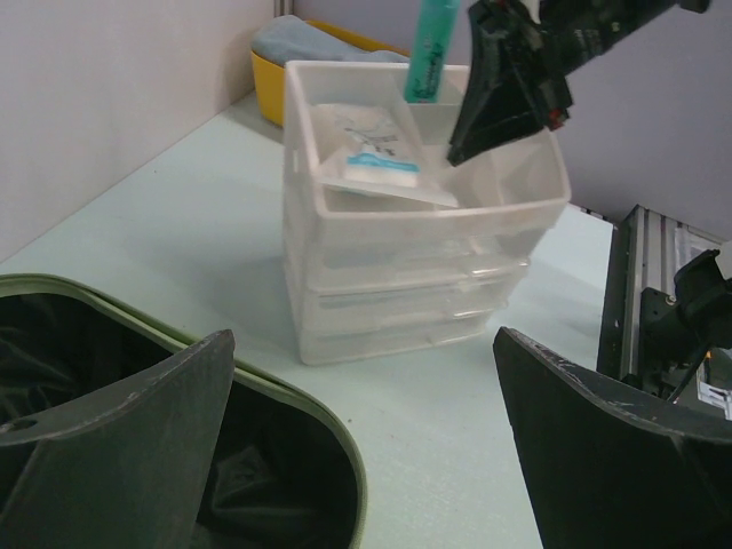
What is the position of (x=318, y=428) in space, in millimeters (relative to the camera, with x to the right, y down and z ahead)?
(-42, 122, 361)

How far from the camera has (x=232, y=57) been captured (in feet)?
2.489

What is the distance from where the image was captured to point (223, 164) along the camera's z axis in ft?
2.295

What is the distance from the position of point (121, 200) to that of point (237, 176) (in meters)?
0.165

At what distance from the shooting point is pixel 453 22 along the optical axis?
1.233 ft

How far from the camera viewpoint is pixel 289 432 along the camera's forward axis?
38.3 cm

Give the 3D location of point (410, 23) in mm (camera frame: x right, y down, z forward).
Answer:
(69, -435, 758)

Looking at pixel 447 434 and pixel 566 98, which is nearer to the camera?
pixel 566 98

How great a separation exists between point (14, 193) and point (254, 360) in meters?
0.338

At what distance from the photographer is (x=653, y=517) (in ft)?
0.223

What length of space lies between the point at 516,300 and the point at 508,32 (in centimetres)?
38.3

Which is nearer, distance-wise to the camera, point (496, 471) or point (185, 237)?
point (496, 471)

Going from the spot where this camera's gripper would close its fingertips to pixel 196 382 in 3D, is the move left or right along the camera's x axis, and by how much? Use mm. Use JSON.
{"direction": "left", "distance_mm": 43}

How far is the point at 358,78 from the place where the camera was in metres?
0.407

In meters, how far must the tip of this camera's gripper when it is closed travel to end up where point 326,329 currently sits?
0.294

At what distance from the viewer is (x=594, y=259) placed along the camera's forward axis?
2.289 ft

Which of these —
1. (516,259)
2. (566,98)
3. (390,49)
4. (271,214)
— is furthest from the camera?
(390,49)

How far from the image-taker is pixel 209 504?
364mm

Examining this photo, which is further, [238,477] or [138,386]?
[238,477]

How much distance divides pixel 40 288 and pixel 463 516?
444mm

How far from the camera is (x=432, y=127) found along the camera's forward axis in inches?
17.39

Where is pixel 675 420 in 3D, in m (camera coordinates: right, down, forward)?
(0.048, 0.023, 0.070)

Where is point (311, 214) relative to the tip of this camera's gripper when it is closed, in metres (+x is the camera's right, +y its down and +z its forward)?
(-0.041, -0.065, 0.182)

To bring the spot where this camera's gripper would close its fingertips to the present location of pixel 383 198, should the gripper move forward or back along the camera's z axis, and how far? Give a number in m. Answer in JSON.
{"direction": "forward", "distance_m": 0.204}

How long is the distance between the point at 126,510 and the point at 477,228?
0.331 metres

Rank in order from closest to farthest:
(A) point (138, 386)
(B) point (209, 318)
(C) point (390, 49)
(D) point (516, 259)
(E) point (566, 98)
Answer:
(A) point (138, 386)
(E) point (566, 98)
(D) point (516, 259)
(B) point (209, 318)
(C) point (390, 49)

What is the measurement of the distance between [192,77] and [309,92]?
39.7 cm
